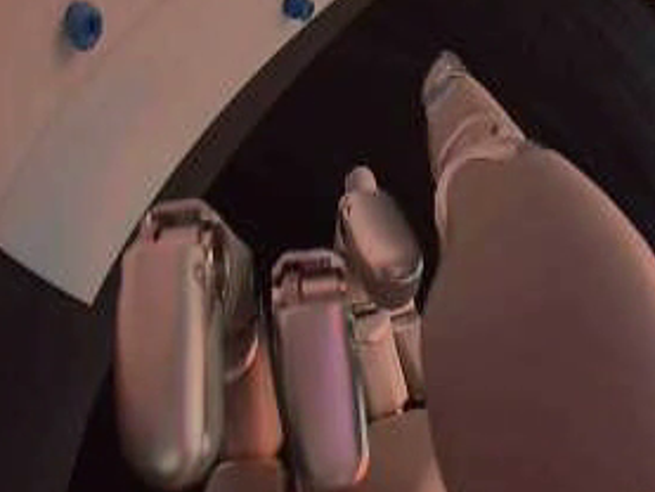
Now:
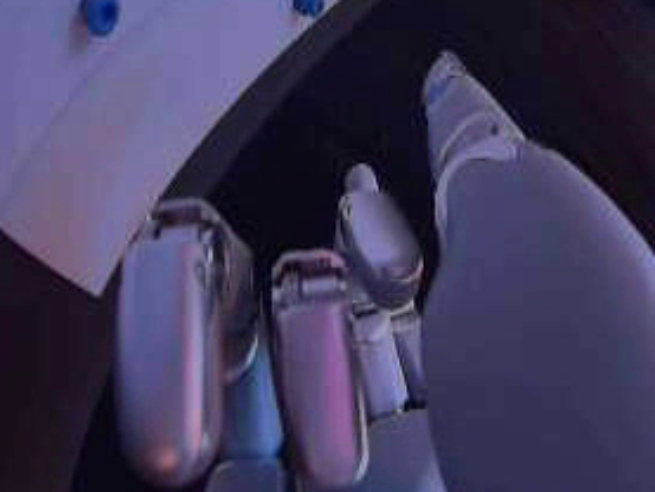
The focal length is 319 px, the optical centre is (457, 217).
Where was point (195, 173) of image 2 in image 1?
[193, 172]
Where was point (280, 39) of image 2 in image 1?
[272, 41]
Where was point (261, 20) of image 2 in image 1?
[251, 24]
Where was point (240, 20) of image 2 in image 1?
[229, 24]
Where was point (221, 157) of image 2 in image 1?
[213, 161]
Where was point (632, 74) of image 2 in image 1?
[630, 73]
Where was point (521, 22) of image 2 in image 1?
[518, 22]
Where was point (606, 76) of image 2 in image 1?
[603, 76]
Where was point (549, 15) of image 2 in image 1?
[546, 15]
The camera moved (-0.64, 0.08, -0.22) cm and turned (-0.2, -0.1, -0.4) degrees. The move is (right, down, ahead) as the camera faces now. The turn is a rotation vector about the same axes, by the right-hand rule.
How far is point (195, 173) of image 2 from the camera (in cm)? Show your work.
Match in image 1: (193, 172)
Lens distortion: too large to triangulate
Depth ≈ 20.8 cm
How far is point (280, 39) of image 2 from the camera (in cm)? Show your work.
Match in image 1: (272, 41)
Lens distortion: too large to triangulate
Depth ≈ 23.2 cm
